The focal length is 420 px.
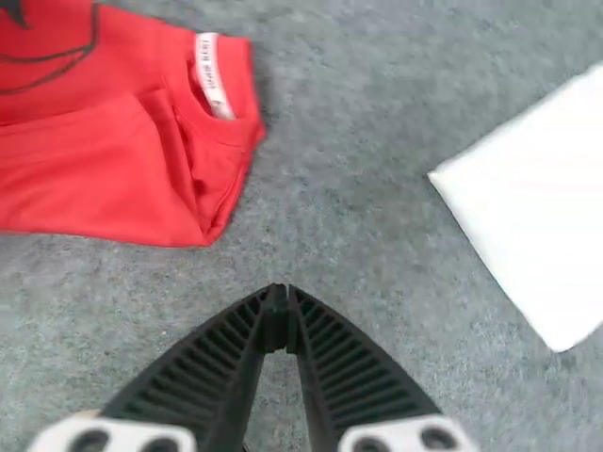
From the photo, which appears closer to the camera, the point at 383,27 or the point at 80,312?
the point at 80,312

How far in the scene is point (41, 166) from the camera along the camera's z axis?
239 mm

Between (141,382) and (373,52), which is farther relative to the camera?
(373,52)

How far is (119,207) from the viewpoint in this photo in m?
0.245

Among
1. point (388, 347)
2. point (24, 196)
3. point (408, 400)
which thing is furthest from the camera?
point (388, 347)

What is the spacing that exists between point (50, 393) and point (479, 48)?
345mm

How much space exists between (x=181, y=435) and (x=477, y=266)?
0.255m

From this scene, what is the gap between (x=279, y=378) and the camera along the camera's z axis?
263mm

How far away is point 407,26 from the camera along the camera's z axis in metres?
0.285

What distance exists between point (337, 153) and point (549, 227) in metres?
0.144

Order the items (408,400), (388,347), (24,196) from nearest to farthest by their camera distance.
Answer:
(408,400) → (24,196) → (388,347)

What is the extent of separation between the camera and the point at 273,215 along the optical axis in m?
0.266

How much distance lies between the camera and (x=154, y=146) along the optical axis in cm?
24.8

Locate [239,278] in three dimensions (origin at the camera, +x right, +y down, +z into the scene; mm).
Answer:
(-43, 32, 261)

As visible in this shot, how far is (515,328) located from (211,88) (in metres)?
0.253

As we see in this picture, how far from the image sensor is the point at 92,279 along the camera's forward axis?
9.73 inches

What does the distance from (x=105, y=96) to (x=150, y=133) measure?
34 millimetres

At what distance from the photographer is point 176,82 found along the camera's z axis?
0.253m

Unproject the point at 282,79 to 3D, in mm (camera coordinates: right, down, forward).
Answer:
(-17, -93, 269)

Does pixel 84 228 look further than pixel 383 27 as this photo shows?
No

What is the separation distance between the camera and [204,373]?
3.65 inches

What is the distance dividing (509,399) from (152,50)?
1.053ft

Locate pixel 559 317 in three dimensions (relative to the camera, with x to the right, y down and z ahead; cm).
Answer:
(15.7, 5.7, 26.8)
